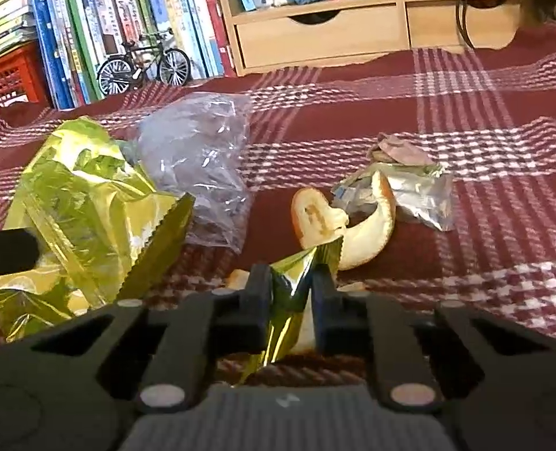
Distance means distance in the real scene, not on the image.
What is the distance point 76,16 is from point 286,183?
56.0 centimetres

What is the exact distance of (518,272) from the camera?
188mm

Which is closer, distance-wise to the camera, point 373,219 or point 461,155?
point 373,219

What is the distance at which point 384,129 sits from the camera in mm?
349

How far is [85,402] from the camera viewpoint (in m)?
0.055

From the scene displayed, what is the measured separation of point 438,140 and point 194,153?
0.184m

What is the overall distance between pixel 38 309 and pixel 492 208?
0.253 meters

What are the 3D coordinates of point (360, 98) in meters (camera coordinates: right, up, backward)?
(0.084, 0.127, -0.415)

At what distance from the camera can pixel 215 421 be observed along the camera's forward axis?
0.054 m

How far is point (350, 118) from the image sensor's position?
380 mm

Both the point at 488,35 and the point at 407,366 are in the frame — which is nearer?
the point at 407,366

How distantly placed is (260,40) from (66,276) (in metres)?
0.495

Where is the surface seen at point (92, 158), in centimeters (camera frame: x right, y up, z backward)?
(-9.8, 3.3, -21.0)

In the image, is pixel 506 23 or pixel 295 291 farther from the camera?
pixel 506 23

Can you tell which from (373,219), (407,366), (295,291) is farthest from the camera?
(373,219)

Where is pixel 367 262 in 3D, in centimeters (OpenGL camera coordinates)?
(4.7, -2.0, -22.2)

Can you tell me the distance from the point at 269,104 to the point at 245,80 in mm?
120

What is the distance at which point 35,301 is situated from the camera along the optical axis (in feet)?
0.595

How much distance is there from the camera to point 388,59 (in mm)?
499

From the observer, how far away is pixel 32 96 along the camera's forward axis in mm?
659

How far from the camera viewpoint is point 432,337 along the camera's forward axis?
81 millimetres

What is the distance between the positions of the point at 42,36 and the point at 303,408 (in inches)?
30.43

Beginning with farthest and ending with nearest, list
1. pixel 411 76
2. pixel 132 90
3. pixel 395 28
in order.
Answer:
pixel 132 90 → pixel 395 28 → pixel 411 76
